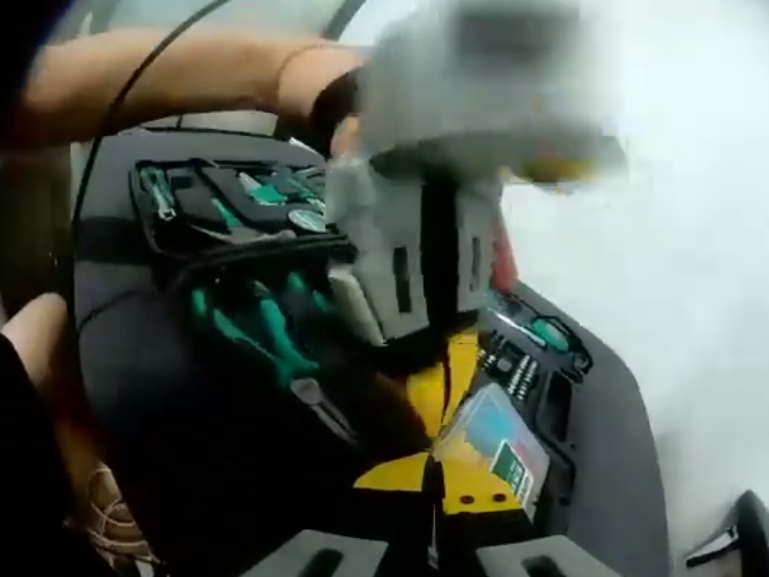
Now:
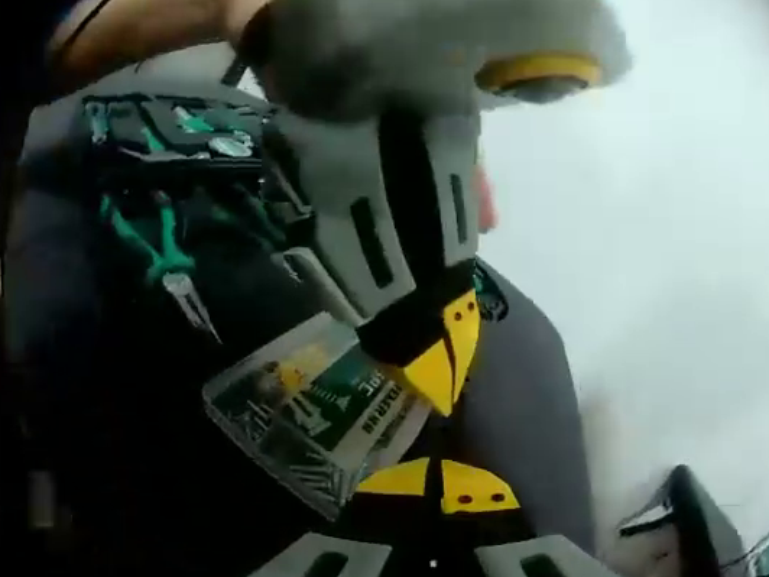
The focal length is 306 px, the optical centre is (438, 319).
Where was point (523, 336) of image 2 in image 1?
[606, 385]
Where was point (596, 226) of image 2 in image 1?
[662, 264]
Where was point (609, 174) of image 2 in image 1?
[669, 209]
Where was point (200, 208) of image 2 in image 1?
[302, 299]
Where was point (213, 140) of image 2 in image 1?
[291, 214]
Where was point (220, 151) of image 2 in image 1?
[303, 226]
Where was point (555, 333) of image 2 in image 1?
[631, 375]
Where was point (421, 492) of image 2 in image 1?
on the gripper
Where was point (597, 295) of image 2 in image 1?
[668, 333]
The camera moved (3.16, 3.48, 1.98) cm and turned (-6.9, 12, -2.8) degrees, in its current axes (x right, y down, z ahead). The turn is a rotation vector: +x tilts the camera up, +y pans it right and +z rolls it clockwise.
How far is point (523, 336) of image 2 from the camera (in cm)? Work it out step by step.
In image 1: (606, 385)
Lens distortion: too large to triangulate
Depth by eye ≈ 41.1 cm
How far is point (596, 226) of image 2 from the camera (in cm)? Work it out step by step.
In image 1: (662, 264)
Lens distortion: too large to triangulate
Depth by eye ≈ 56.5 cm
